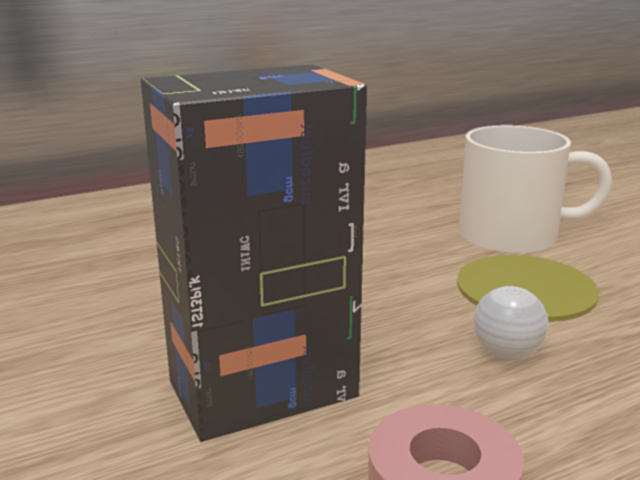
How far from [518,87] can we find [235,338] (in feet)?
2.53

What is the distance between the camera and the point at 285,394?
1.229 ft

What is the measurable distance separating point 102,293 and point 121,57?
0.32 meters

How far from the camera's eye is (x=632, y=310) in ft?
1.60

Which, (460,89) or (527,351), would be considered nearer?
(527,351)

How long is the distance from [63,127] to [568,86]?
698 millimetres

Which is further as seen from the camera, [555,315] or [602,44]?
[602,44]

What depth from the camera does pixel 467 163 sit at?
1.900ft

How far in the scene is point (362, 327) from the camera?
0.47 metres

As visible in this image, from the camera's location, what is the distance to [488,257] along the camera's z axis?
1.821 ft

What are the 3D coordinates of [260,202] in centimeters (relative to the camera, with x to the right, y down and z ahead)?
(-2.7, -1.7, 32.8)

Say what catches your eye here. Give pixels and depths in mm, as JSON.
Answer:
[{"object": "mug", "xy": [521, 187], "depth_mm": 552}, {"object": "coaster", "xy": [535, 276], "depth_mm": 525}]

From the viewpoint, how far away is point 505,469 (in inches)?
12.51

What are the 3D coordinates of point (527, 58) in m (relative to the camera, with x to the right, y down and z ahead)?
(0.282, -0.247, 0.995)

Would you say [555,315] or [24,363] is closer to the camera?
[24,363]

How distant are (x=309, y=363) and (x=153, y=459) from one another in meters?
0.09

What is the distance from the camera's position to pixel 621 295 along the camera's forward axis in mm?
507

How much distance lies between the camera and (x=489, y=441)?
1.099 ft
